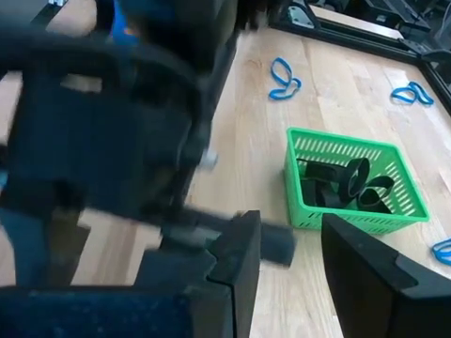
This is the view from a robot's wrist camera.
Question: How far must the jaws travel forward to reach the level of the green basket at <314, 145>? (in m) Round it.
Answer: 0.26 m along the approach axis.

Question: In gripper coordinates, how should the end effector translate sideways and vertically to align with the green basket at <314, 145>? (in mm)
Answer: Go 49 mm to the right and 47 mm down.

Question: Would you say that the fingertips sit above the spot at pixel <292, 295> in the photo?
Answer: Yes.

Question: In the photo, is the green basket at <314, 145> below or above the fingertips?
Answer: In the photo, the green basket at <314, 145> is above the fingertips.

